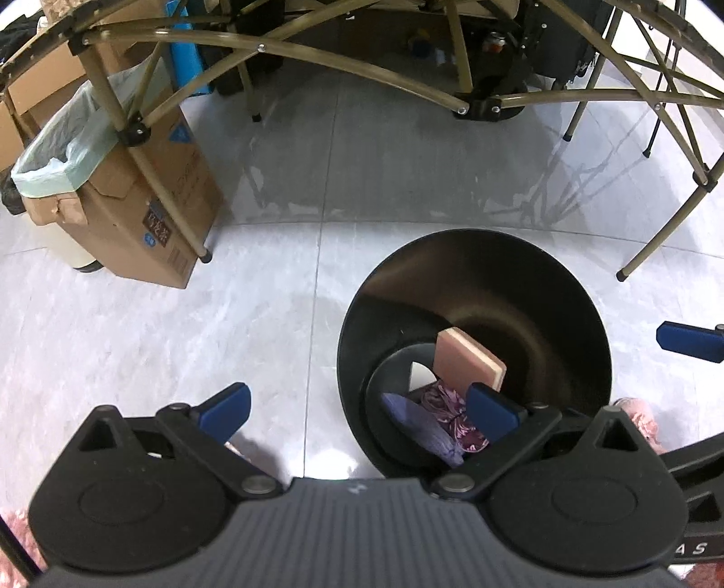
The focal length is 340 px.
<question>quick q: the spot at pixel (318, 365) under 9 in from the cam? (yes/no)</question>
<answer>No.</answer>
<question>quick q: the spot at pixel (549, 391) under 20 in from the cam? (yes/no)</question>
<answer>Yes.</answer>
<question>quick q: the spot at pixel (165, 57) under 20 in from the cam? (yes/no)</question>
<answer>No.</answer>
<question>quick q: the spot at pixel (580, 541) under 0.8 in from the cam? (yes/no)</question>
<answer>No.</answer>
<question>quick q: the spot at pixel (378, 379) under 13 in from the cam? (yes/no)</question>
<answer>No.</answer>
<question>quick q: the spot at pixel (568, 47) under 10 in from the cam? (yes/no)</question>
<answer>No.</answer>
